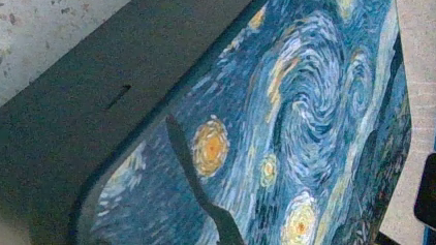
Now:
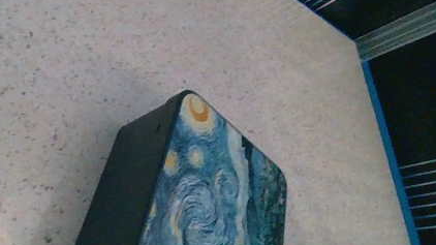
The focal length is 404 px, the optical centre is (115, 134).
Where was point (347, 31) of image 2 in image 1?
out of view
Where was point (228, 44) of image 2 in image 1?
out of view
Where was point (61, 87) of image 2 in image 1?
out of view
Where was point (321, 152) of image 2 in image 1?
hidden
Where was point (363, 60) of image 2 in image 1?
out of view
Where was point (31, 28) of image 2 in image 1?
out of view
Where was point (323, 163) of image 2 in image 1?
hidden
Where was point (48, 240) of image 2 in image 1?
out of view
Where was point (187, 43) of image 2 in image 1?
out of view
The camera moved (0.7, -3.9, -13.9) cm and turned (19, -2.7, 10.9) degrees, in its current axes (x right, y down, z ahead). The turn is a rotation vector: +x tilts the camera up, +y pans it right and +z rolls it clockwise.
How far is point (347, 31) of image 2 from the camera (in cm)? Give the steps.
Match in image 1: out of view, so can't triangulate
Depth ~ 79.6 cm
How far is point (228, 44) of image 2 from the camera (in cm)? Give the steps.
Match in image 1: out of view, so can't triangulate
Depth ~ 49.0 cm
